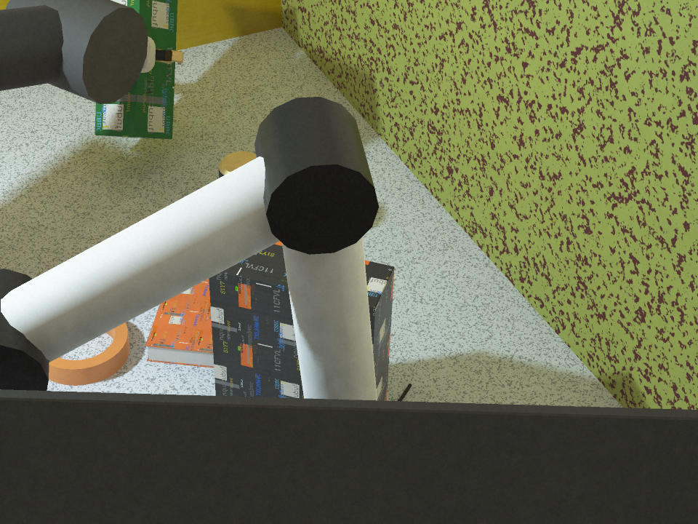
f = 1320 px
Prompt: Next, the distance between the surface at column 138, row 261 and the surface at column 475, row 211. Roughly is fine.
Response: Measured point to point, the surface at column 138, row 261 and the surface at column 475, row 211 are 0.7 meters apart.

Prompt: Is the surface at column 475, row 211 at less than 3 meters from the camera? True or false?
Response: true

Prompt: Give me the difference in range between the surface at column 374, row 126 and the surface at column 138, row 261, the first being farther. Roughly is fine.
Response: From the camera, the surface at column 374, row 126 is more distant than the surface at column 138, row 261 by 0.9 meters.

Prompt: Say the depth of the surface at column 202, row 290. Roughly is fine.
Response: Along the camera's viewing axis, the surface at column 202, row 290 is 1.5 meters out.

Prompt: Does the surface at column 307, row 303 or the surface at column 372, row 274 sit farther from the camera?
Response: For the surface at column 307, row 303 versus the surface at column 372, row 274, the deeper object is the surface at column 372, row 274.

